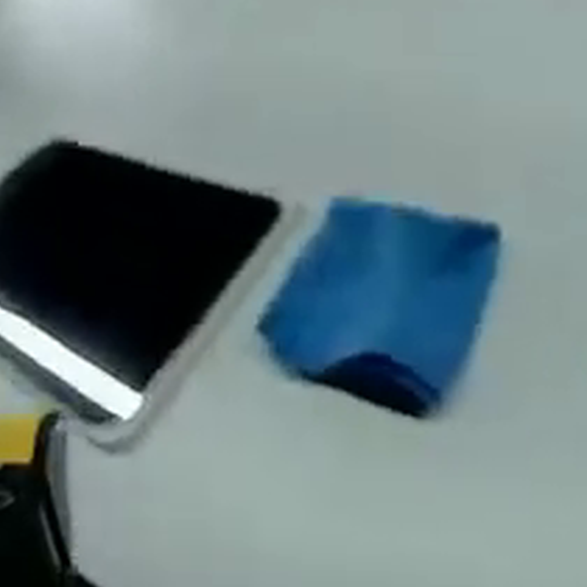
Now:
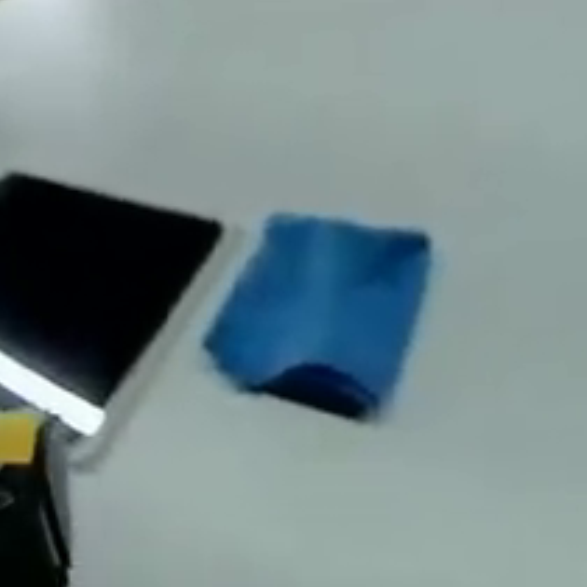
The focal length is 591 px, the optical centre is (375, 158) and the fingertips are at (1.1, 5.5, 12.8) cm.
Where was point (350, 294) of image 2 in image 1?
[420, 283]
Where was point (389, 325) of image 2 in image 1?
[456, 317]
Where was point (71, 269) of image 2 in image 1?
[116, 242]
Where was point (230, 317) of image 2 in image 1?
[287, 300]
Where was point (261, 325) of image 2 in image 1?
[320, 310]
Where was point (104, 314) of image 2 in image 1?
[150, 291]
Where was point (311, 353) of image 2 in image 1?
[372, 342]
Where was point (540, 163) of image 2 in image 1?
out of view
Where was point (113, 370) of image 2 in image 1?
[156, 350]
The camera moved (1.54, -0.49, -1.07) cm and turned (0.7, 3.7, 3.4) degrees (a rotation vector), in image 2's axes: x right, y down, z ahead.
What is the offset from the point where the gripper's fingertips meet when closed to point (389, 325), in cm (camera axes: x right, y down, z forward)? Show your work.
In image 1: (456, 317)
Lens distortion: small
Without the rotation = (456, 317) rotated by (-0.7, -3.7, -3.4) degrees = (427, 320)
Shift in x = 427 − 389 = 38 px
Pixels from centre = 427 − 375 = 52 px
Depth = (focal length × move right − pixels from centre × move ahead) / shift = (591 × 1.54 − 52 × (-1.07)) / 38 = (910.14 − (-55.64)) / 38 = 965.78 / 38 = 25.4 cm
Right of the camera ≈ 0.6 cm
Down from the camera ≈ 7.4 cm
Offset = (right, down, depth) − fingertips = (0.6, 7.4, 25.4) − (1.1, 5.5, 12.8) = (-0.5, 1.9, 12.6) cm
Between the fingers? no
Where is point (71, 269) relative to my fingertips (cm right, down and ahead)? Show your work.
In image 1: (116, 242)
Lens distortion: too large to triangulate
Estimated depth ≈ 30.9 cm
Right of the camera ≈ -17.8 cm
Down from the camera ≈ 6.5 cm
Offset = (right, down, depth) − fingertips = (-17.8, 6.5, 30.9) − (1.1, 5.5, 12.8) = (-18.9, 1.0, 18.1) cm
Between the fingers? no
